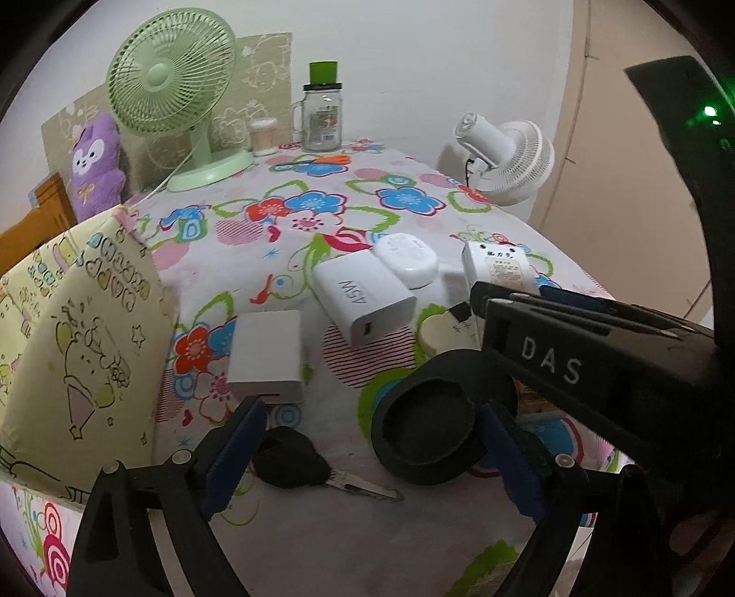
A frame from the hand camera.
Q: What depth does the camera see the point near [437, 332] at? Answer in a sentence.
A: The camera is separated from the point near [437, 332] by 170 millimeters.
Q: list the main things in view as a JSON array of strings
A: ["green desk fan", "white fan", "purple plush toy", "glass jar with green lid", "white power adapter", "white square block", "rounded white case", "key with black head", "black round object", "cream patterned box", "floral tablecloth", "black gripper"]
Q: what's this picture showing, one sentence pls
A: A black gripper reaches over a table with a floral cloth, where white adapters, a key and a black round object lie in front of a green fan and a purple plush toy.
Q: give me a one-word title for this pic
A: Tabletop
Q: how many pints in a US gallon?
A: There are 8 US pints in a US gallon.
Q: Looking at this photo, what's the depth of the small white plug adapter near [267, 356]? Answer in a sentence.
A: The small white plug adapter near [267, 356] has a depth from the camera of 133 millimeters.
